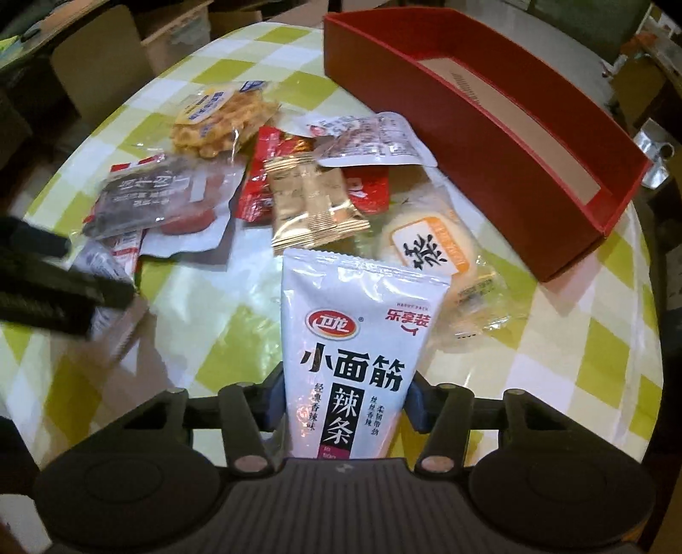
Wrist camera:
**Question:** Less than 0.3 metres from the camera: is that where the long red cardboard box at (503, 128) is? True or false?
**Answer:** true

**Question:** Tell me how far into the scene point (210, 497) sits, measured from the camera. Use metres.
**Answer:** 0.043 metres

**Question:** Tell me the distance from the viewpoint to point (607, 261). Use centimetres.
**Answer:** 19.3 centimetres

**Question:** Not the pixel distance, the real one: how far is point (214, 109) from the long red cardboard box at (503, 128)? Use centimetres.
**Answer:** 19.1 centimetres

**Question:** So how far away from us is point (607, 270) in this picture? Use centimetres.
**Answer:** 19.0 centimetres

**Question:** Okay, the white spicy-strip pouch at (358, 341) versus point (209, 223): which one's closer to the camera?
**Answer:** the white spicy-strip pouch at (358, 341)

